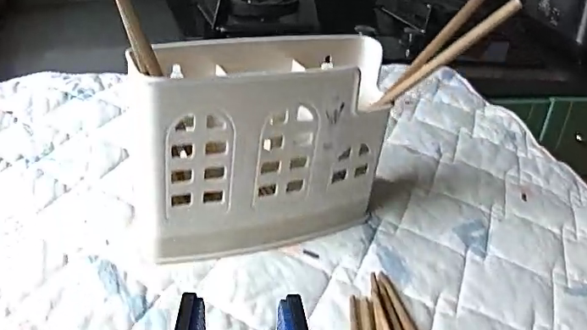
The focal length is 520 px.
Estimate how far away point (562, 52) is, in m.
1.024
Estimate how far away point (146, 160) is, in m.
0.334
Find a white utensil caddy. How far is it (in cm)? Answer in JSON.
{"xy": [257, 148], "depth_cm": 34.5}
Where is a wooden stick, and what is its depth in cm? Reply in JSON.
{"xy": [511, 7], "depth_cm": 31.3}
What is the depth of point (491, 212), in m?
0.460
